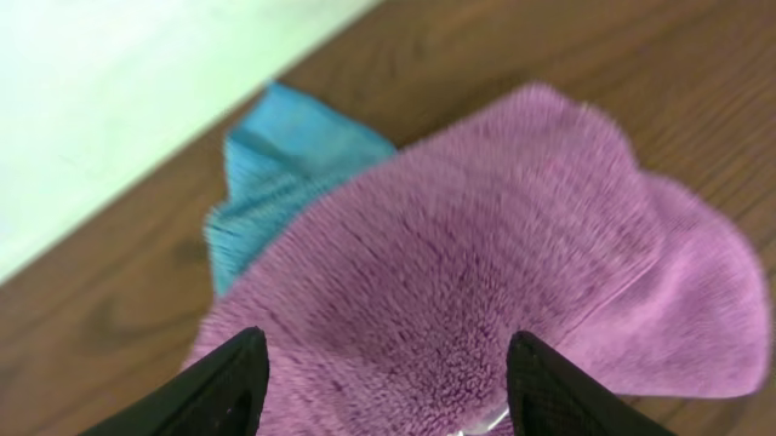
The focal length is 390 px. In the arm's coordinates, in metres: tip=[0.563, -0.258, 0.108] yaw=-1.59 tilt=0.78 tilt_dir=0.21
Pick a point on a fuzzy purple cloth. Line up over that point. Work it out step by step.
Fuzzy purple cloth: pixel (511, 231)
Spot straight below the gripper: (409, 357)
Gap right in the picture ≈ 0.036 m
Gap up in the picture ≈ 0.043 m
Picture right, in the arm's axes = (cos(yaw), sin(yaw)) = (cos(-1.59), sin(-1.59)) = (-0.019, -1.000)
Picture up, in the arm's axes = (-sin(yaw), cos(yaw)) = (1.000, -0.019)
Move = gap right × picture right + gap up × picture up = 0.036 × (-0.019, -1.000) + 0.043 × (1.000, -0.019) = (0.042, -0.037) m
New position = tip + move = (0.563, -0.258) + (0.042, -0.037) = (0.605, -0.295) m
Distance to move = √(0.042² + (-0.037)²) = 0.056 m
Already lined up (within 0.02 m)? 0.056 ≥ 0.02, so no
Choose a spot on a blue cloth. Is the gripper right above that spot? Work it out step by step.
Blue cloth: pixel (297, 149)
Spot straight below the gripper: (409, 357)
Gap right in the picture ≈ -0.081 m
Gap up in the picture ≈ 0.121 m
Picture right, in the arm's axes = (cos(yaw), sin(yaw)) = (cos(-1.59), sin(-1.59)) = (-0.019, -1.000)
Picture up, in the arm's axes = (-sin(yaw), cos(yaw)) = (1.000, -0.019)
Move = gap right × picture right + gap up × picture up = -0.081 × (-0.019, -1.000) + 0.121 × (1.000, -0.019) = (0.123, 0.079) m
New position = tip + move = (0.563, -0.258) + (0.123, 0.079) = (0.686, -0.179) m
Distance to move = √(0.123² + 0.079²) = 0.146 m
Lined up (within 0.02 m)? 0.146 ≥ 0.02, so no
